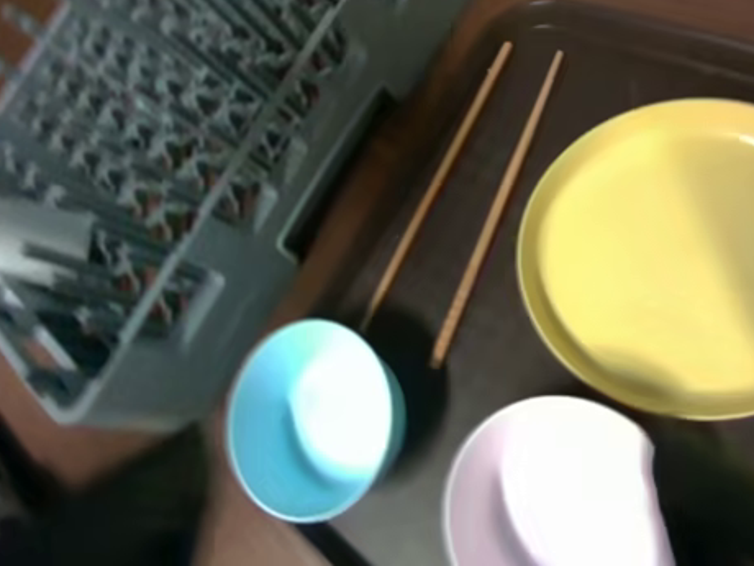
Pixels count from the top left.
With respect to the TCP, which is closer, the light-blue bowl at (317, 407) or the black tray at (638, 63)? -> the light-blue bowl
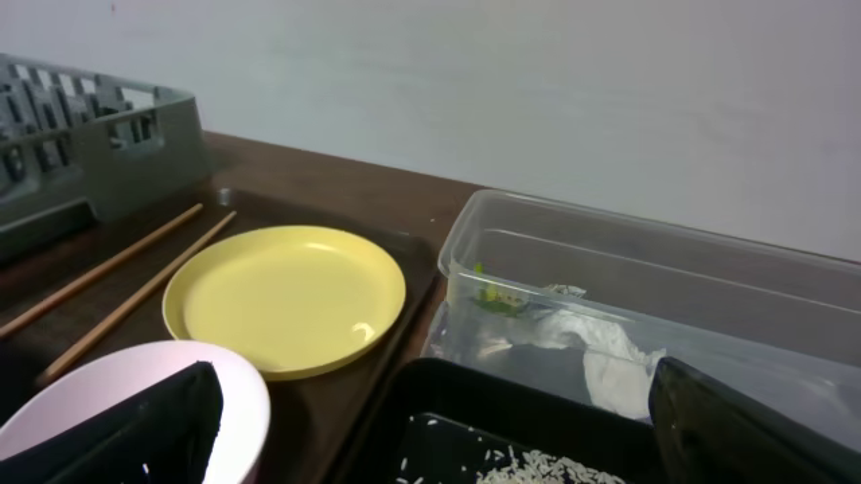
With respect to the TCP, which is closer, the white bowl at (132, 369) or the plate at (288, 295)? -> the white bowl
